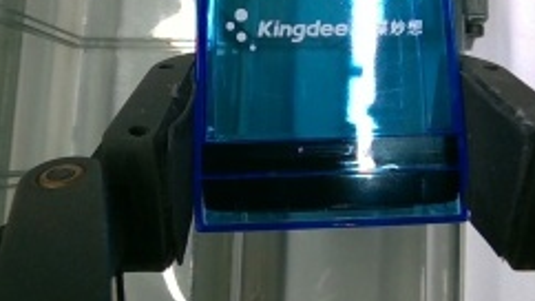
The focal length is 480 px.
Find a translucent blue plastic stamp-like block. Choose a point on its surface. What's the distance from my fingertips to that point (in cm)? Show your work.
Where the fingertips would meet: at (335, 118), depth ≈ 11.2 cm
Translucent blue plastic stamp-like block: at (328, 151), depth ≈ 8.2 cm
Forward = object depth - fingertip depth = 8.2 - 11.2 = -3.0 cm
Right of the fingertips ≈ -0.4 cm
Down from the fingertips ≈ 0.4 cm
Total distance = √(forward² + right² + down²) = √((-3.0)² + (-0.4)² + 0.4²) = 3.1 cm
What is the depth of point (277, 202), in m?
0.08
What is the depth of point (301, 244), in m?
0.15
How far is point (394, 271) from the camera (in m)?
0.15
